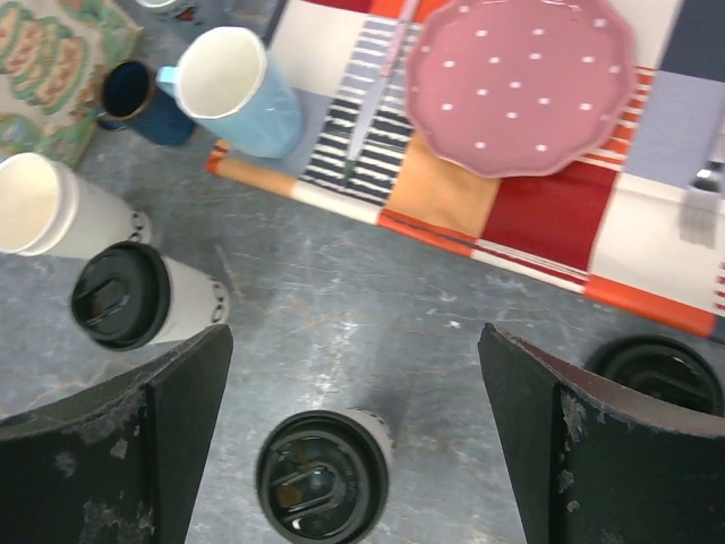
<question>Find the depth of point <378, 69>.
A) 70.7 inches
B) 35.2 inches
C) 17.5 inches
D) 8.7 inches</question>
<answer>C</answer>
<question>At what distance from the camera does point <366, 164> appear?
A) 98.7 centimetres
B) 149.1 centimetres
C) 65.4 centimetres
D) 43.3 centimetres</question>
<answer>D</answer>
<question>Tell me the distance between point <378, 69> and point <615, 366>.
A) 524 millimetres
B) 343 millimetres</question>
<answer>B</answer>
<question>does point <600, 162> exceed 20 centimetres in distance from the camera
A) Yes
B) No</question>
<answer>A</answer>
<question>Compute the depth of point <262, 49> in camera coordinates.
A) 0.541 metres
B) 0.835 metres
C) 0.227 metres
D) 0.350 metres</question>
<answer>D</answer>
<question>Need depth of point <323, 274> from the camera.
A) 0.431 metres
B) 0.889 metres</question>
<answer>A</answer>
